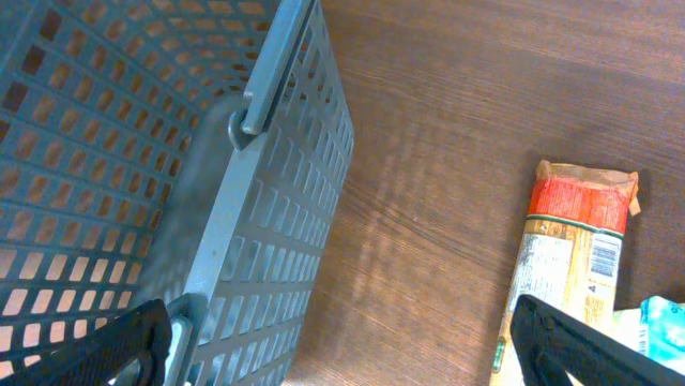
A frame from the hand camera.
The correct sideways move for the gripper to avoid the barcode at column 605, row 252 is to the left.
The horizontal direction the barcode must move in the image to reach the grey perforated basket at column 151, row 85 is left.
If the robot picked up the green packet, it would carry it to the grey perforated basket at column 151, row 85 by moving it to the left in the frame.
The way the grey perforated basket at column 151, row 85 must go, vertically in the frame, to land at the green packet is down.
